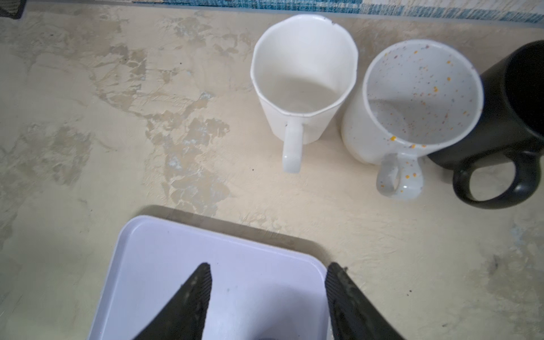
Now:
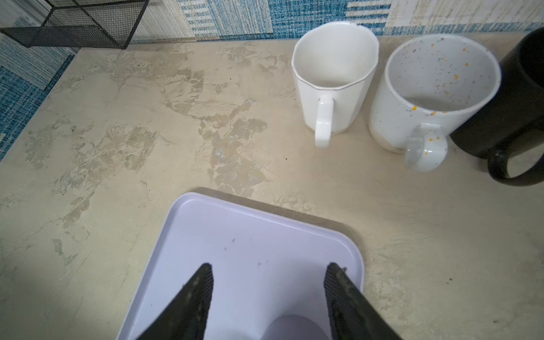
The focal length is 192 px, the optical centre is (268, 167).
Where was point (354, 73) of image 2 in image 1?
[327, 74]
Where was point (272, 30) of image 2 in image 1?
out of view
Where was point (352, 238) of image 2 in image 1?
[322, 256]
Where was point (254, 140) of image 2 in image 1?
[215, 146]
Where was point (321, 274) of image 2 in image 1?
[291, 296]
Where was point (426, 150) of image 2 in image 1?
[401, 185]
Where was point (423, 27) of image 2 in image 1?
[402, 7]
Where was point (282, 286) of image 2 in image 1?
[253, 311]
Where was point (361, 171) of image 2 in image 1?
[333, 184]
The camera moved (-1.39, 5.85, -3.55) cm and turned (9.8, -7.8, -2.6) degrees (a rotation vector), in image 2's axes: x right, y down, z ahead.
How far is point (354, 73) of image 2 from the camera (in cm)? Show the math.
In image 1: (327, 74)
Lens distortion: small, but non-square pixels can throw off triangulation
Depth by eye ~ 23.8 cm
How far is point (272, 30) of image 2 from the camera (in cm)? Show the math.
In image 1: out of view, so can't triangulate
Depth by eye ~ 40.0 cm
